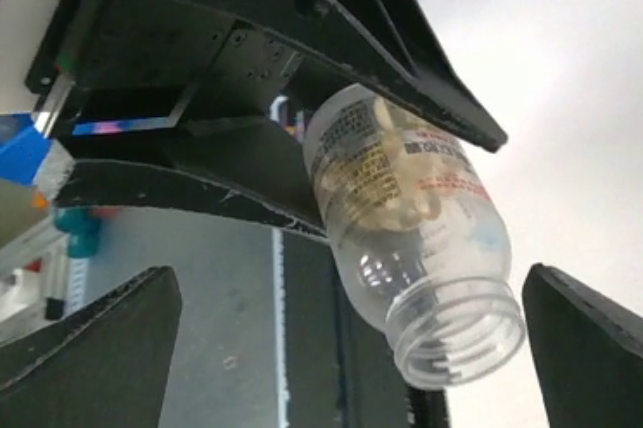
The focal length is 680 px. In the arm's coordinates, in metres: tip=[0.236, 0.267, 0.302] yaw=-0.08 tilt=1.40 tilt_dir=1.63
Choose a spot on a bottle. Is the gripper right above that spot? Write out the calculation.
Bottle: pixel (415, 230)
Where the gripper would land: (423, 311)
Error right in the image ≈ -0.001 m
Error up in the image ≈ 0.022 m
Image right, in the arm's axes = (cos(yaw), sin(yaw)) = (cos(-0.08), sin(-0.08)) = (0.997, -0.080)
Image up, in the arm's axes = (-sin(yaw), cos(yaw)) = (0.080, 0.997)
Move = error right * image right + error up * image up = -0.001 * (0.997, -0.080) + 0.022 * (0.080, 0.997) = (0.001, 0.022) m
Target = tip + move = (0.236, 0.267) + (0.001, 0.022) = (0.237, 0.289) m
Length of the move = sqrt(0.001^2 + 0.022^2) = 0.022 m
Lined up (within 0.02 m)? 0.022 >= 0.02, so no
